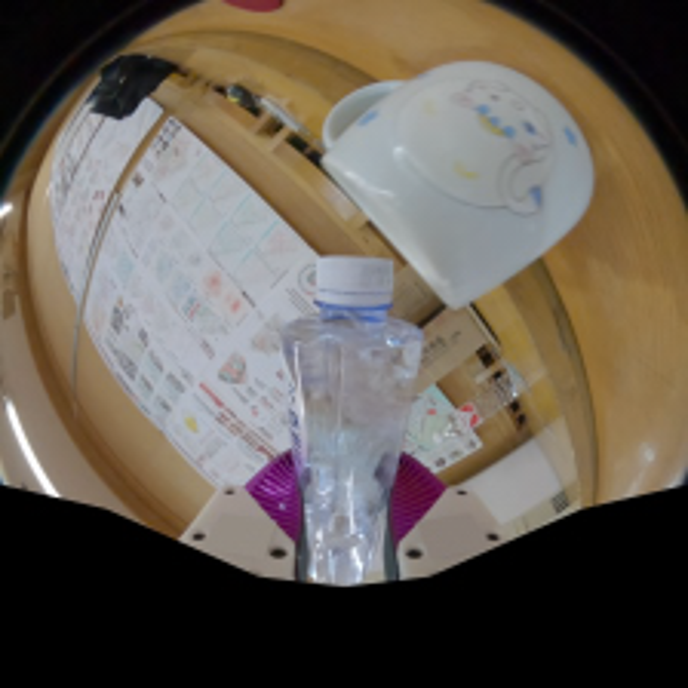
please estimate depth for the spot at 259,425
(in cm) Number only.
91.7
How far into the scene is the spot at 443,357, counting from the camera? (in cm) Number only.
51.1
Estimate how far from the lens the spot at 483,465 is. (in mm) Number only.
864
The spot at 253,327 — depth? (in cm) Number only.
77.2
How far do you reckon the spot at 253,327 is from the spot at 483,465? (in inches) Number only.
38.3
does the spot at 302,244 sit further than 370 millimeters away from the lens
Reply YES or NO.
YES
